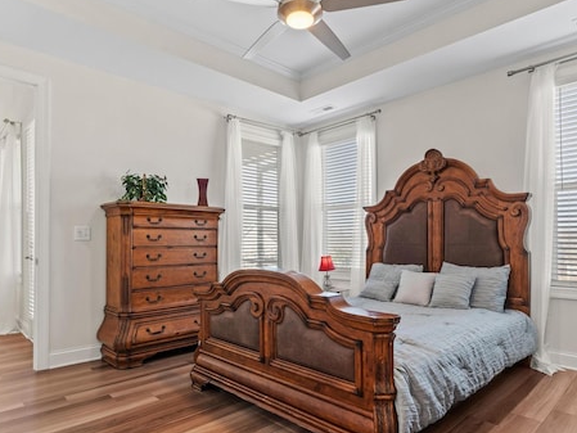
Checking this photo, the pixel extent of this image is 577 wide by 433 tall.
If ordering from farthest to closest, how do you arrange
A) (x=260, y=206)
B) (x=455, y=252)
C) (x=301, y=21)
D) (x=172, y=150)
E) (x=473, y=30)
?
(x=260, y=206) → (x=172, y=150) → (x=455, y=252) → (x=473, y=30) → (x=301, y=21)

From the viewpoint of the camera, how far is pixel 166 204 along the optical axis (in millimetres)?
3709

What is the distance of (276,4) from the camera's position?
245 cm

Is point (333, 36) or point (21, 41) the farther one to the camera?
point (21, 41)

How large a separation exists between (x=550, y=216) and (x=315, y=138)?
3.00 metres

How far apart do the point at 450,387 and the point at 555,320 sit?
5.77ft

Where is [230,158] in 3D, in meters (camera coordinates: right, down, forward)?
(-0.68, -0.68, 4.71)

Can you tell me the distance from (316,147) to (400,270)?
2178mm

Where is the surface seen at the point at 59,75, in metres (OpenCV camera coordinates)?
(-2.04, -1.26, 3.68)

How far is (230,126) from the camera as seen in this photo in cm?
475

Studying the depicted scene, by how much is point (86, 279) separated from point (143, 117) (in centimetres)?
172

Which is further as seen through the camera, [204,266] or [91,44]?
[204,266]

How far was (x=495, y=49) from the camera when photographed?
330 cm

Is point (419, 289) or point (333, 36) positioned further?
point (419, 289)

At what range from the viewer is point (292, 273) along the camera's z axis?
7.55ft

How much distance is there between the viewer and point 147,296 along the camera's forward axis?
358cm

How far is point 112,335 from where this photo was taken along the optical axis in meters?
3.46

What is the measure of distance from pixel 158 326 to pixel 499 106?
12.4ft

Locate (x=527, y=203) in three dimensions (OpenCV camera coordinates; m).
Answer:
(2.12, -0.11, 3.32)

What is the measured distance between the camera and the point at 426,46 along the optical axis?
3408mm

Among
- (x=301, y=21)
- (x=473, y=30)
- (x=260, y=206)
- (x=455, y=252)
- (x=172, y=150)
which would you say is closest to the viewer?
(x=301, y=21)

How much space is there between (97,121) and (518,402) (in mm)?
4254

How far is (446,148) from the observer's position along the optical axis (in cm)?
396
